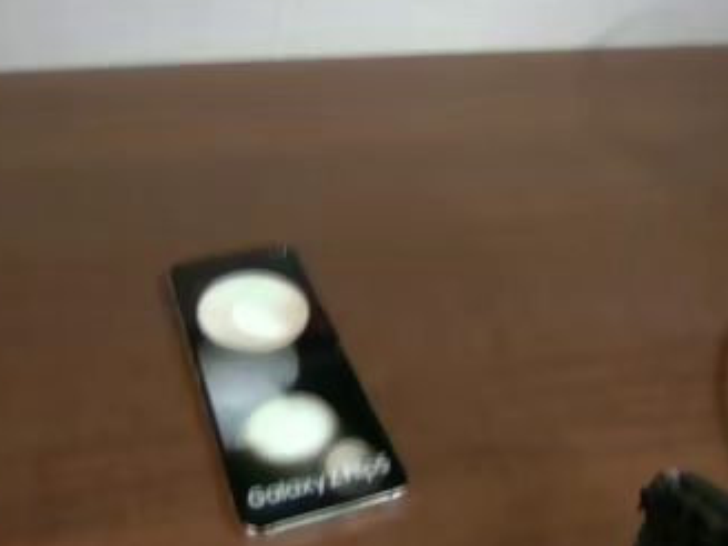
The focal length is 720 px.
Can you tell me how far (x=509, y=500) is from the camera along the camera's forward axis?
0.30 m

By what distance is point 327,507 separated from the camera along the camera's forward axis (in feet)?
0.94

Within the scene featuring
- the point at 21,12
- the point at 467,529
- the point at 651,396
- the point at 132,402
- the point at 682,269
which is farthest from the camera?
the point at 21,12

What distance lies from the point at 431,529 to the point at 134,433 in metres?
0.13

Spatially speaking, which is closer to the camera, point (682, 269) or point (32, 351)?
point (32, 351)

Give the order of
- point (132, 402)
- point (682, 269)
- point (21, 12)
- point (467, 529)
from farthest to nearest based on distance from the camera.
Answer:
point (21, 12) > point (682, 269) > point (132, 402) > point (467, 529)

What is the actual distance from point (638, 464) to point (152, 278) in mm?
253

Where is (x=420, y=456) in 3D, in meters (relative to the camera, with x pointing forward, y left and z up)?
(0.312, -0.023, -0.078)

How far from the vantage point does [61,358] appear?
33.2 centimetres

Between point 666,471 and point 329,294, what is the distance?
0.587 feet

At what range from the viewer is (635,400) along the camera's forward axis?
0.35m

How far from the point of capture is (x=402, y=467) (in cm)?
30.5

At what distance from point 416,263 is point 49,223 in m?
0.21

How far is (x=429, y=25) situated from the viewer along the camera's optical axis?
64.1cm

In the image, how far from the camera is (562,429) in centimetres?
33.2

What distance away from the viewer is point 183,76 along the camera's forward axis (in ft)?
1.89

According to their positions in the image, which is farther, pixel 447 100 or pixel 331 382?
pixel 447 100

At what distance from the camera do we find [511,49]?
677 mm

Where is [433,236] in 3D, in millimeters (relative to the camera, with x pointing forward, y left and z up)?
(436, -41, 22)

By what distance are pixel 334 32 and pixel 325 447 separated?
42.2 centimetres

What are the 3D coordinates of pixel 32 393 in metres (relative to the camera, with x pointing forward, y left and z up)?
(0.315, 0.148, -0.054)

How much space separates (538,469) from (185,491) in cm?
14.8

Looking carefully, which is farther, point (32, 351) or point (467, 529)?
point (32, 351)
